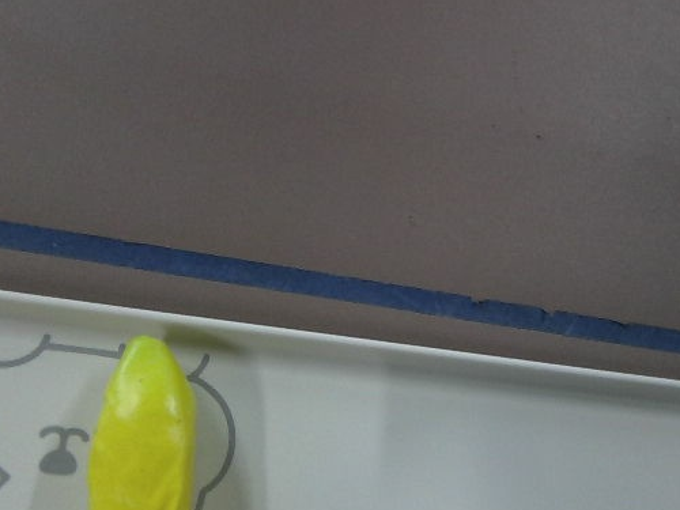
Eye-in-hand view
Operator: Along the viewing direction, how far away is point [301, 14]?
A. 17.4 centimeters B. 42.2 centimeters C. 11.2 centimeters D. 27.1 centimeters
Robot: D. 27.1 centimeters
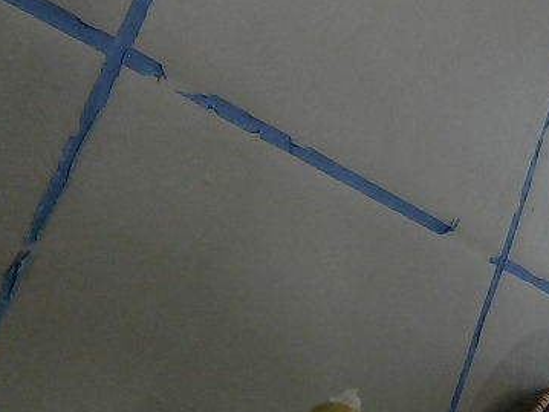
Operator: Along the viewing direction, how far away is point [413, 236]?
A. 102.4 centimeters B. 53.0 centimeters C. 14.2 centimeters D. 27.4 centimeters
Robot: B. 53.0 centimeters
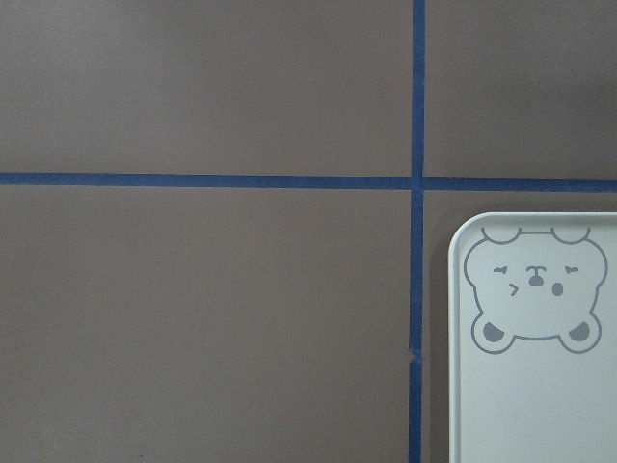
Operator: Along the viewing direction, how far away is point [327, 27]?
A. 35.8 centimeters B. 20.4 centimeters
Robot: A. 35.8 centimeters
